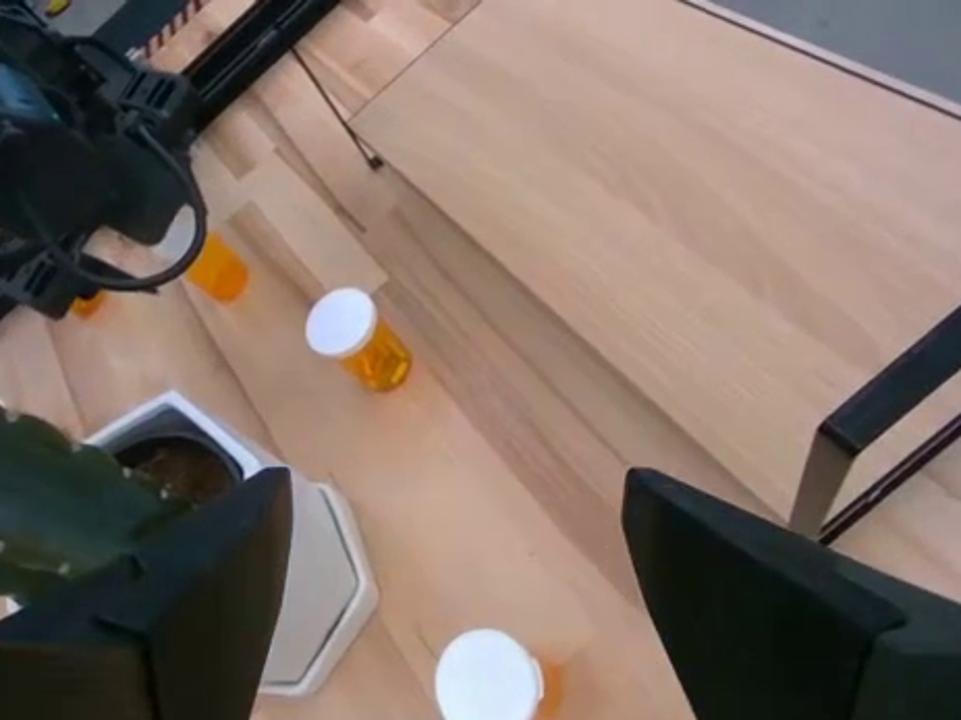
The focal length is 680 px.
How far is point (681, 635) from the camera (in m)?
0.089
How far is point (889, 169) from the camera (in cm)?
32.3
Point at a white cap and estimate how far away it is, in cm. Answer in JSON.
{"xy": [486, 673], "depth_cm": 28.5}
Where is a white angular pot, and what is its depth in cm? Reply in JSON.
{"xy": [331, 594], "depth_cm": 35.7}
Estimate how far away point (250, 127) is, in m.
0.630
